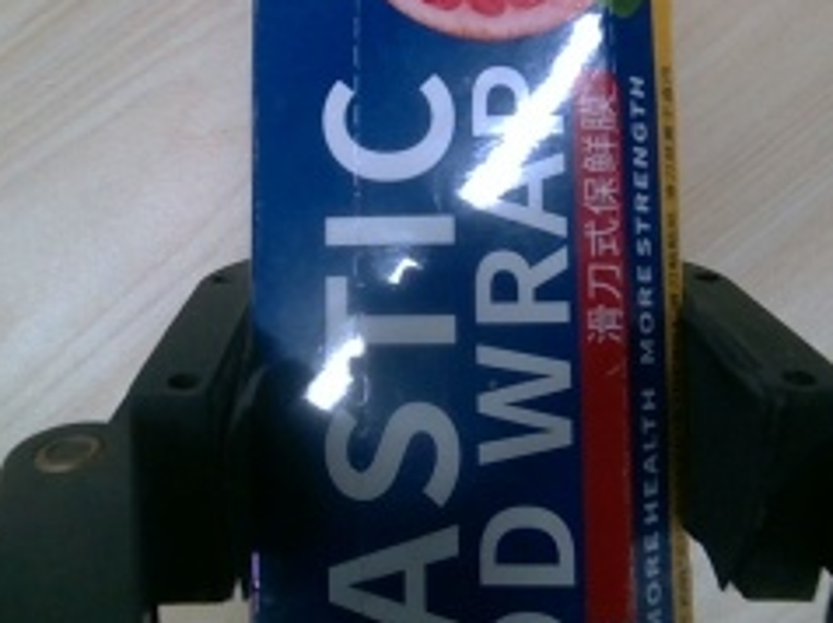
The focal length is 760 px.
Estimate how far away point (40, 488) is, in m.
0.06
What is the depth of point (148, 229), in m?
0.18
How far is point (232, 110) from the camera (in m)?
0.18
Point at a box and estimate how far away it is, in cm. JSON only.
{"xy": [463, 250], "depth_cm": 7.2}
